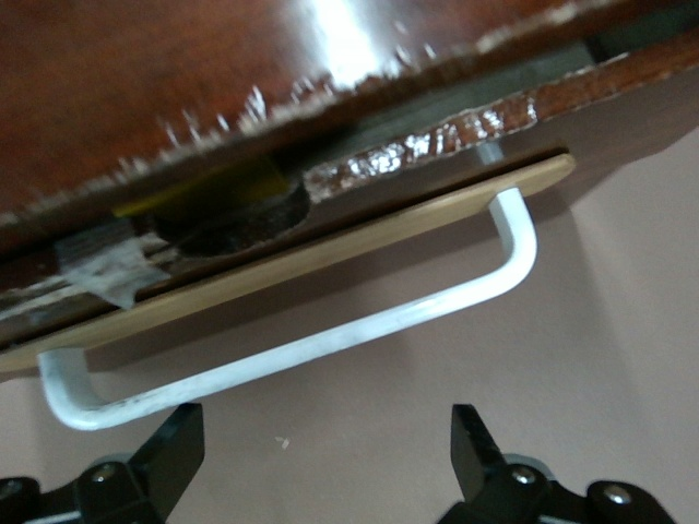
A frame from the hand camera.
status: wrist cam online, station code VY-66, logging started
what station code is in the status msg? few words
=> Station code VY-66
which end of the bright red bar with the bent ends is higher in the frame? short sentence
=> The bar is white, not red, and its right end is higher.
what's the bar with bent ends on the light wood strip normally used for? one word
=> Pulling
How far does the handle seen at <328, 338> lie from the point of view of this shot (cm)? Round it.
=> 14 cm.
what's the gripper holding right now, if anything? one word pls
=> Nothing
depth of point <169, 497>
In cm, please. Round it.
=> 13 cm.
